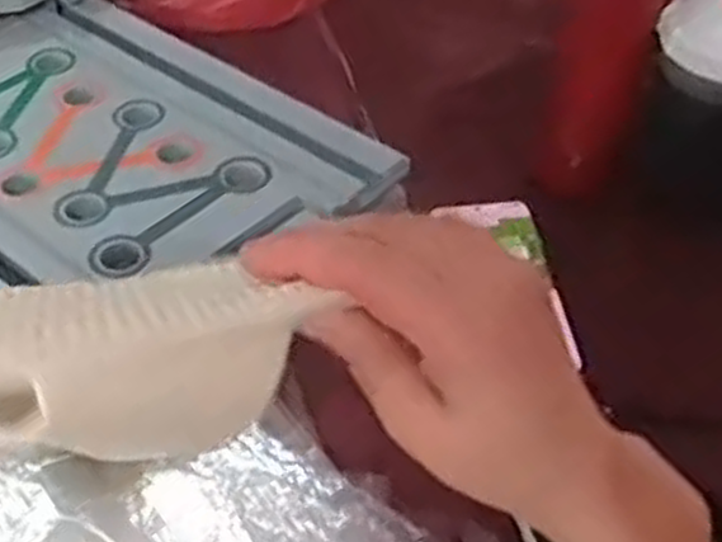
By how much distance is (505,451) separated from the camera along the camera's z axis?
345 millimetres

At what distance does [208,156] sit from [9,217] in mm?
145

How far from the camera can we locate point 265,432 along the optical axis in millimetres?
597

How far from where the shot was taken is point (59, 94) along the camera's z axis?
756 mm

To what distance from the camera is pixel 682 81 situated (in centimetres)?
67.4

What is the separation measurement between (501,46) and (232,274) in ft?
2.119

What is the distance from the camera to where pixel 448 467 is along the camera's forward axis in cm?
35.6

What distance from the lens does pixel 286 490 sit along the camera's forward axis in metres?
0.538

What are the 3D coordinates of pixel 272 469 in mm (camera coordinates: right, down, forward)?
(-51, 111, 553)

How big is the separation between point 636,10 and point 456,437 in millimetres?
415

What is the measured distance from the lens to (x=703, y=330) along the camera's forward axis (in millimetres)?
812

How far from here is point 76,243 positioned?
635 mm

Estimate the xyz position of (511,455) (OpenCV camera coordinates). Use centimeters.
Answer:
(5.0, 6.2, 34.5)

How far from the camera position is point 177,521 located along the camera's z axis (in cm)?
52.6

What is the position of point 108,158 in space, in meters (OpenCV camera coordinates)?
(-0.182, -0.081, 0.698)
